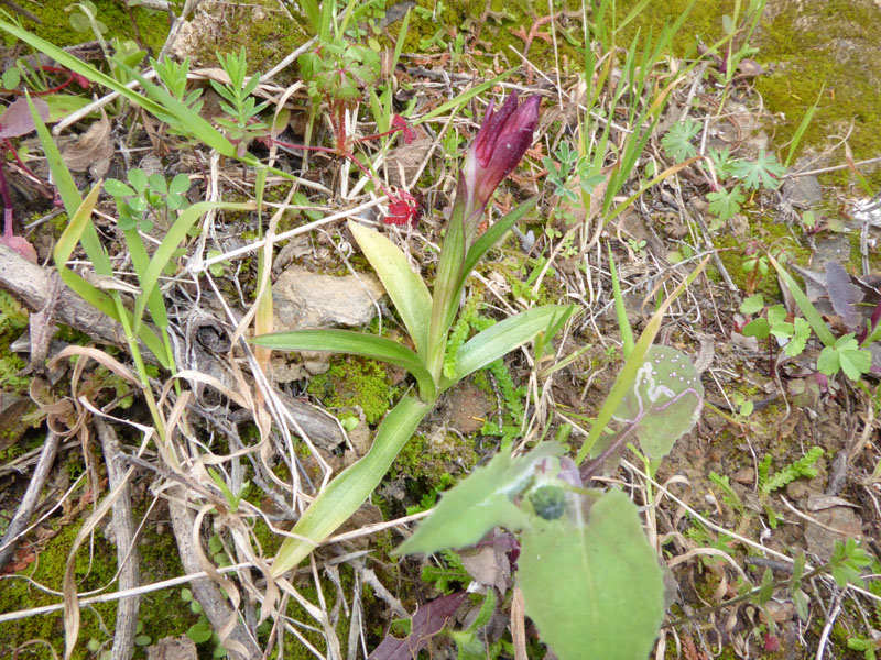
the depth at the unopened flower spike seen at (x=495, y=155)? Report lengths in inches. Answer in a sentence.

From the viewpoint of this photo, the unopened flower spike seen at (x=495, y=155) is 6.4 inches away.

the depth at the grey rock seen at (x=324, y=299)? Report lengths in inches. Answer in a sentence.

From the viewpoint of this photo, the grey rock seen at (x=324, y=299) is 7.5 inches away.

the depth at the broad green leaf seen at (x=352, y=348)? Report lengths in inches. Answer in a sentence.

From the viewpoint of this photo, the broad green leaf seen at (x=352, y=348) is 6.7 inches away.

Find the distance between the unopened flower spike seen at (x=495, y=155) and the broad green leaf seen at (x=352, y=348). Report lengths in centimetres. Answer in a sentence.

The distance of the unopened flower spike seen at (x=495, y=155) from the broad green leaf seen at (x=352, y=348) is about 6.5 centimetres.

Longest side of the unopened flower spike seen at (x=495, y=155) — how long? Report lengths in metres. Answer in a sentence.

The object referred to as the unopened flower spike seen at (x=495, y=155) is roughly 0.042 metres long.

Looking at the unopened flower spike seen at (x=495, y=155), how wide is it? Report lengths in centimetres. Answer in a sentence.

The breadth of the unopened flower spike seen at (x=495, y=155) is about 1.3 centimetres.

